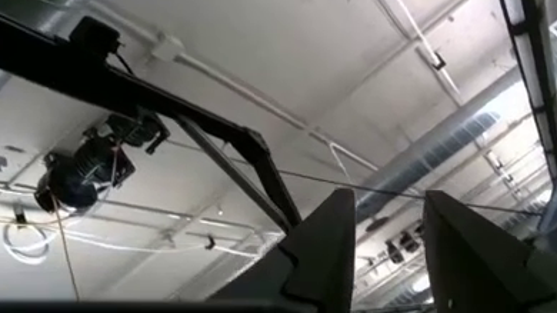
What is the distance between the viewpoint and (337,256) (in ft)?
0.237

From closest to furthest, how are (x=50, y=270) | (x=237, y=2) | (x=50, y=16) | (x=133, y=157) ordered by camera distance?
(x=50, y=16), (x=237, y=2), (x=133, y=157), (x=50, y=270)

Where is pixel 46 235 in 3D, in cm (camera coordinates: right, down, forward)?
(-142.4, 48.2, 314.5)

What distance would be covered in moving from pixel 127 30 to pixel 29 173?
1055 millimetres

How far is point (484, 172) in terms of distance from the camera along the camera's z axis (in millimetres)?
4985

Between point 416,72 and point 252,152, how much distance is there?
8.852 feet

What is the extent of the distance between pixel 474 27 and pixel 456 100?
0.826m

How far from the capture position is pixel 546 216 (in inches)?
54.30

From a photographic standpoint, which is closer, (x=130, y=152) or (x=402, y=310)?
(x=130, y=152)

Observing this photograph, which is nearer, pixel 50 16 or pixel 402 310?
pixel 50 16

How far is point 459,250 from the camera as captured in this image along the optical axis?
7.8cm

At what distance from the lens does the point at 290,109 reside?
324.5 centimetres

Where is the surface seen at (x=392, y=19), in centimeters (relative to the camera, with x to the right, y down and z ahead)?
(73.9, -89.3, 290.4)

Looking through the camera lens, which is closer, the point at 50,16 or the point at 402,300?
the point at 50,16

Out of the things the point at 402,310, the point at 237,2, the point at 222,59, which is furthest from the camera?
the point at 402,310

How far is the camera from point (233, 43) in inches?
104.36

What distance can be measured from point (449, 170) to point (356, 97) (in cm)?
181.0

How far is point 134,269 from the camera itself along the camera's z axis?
394.9 centimetres

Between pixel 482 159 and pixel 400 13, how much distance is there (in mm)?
2516

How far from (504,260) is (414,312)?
6.126 m

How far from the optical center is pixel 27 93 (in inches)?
94.59

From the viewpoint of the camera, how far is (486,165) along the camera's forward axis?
15.931 feet

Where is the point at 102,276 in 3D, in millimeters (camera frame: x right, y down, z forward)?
(-1331, 914, 3842)
